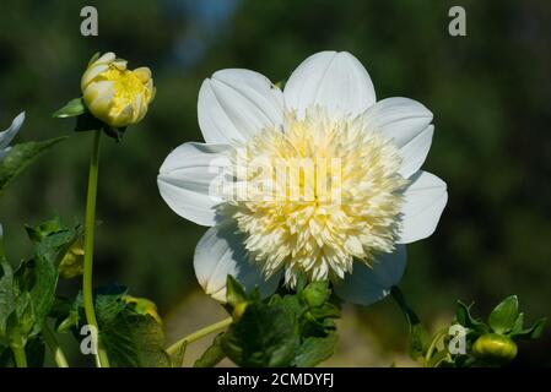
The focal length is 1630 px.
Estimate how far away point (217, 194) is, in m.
0.58
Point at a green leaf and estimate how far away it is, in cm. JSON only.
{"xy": [46, 265], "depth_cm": 52.0}
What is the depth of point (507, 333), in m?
0.55
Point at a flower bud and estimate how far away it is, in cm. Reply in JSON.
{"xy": [117, 91], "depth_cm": 55.3}
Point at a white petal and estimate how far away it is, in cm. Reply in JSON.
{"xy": [330, 85], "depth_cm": 60.4}
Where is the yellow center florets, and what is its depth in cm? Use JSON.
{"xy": [315, 196], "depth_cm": 56.8}
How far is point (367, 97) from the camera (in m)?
0.60
